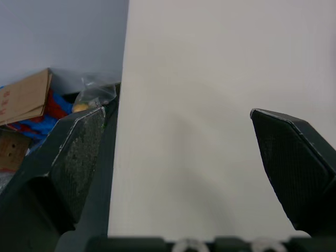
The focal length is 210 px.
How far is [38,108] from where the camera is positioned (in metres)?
0.808

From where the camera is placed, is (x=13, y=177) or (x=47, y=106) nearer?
(x=13, y=177)

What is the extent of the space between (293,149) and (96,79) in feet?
3.069

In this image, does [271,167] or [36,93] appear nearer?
[271,167]

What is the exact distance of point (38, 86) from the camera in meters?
0.856

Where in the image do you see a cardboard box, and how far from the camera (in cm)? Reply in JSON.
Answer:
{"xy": [24, 97], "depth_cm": 86.1}

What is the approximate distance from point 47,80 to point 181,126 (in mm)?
877

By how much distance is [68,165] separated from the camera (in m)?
0.061

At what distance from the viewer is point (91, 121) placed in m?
0.082

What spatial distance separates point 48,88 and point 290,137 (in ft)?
3.146

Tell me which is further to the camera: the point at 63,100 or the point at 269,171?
the point at 63,100

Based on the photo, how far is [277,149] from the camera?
7.7 centimetres

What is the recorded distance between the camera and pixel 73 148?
0.210 feet

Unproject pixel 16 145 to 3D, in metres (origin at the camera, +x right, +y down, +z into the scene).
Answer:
(-0.725, 0.092, 0.968)

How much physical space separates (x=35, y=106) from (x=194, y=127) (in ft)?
2.811

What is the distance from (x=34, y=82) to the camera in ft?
2.866

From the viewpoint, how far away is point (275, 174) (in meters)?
0.079

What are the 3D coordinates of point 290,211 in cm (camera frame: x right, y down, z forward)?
(4.2, 2.9, 7.0)
